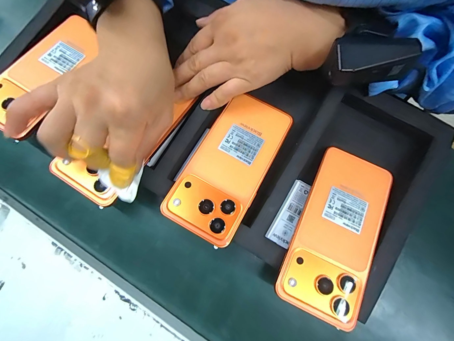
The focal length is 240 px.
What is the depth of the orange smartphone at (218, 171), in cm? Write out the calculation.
Opposite edges: (261, 101), (190, 231)
True size parallel to the image plane ≈ 15.2 cm
Size in pixels = √((261 − 190)² + (231 − 101)²) = 148 px
Depth = focal length × true size / size in pixels = 240 × 15.2 / 148 = 24.6 cm
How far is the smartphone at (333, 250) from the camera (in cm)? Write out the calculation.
Opposite edges: (368, 162), (311, 315)
True size parallel to the image plane ≈ 16.1 cm
Size in pixels = √((368 − 311)² + (315 − 162)²) = 163 px
Depth = focal length × true size / size in pixels = 240 × 16.1 / 163 = 23.7 cm
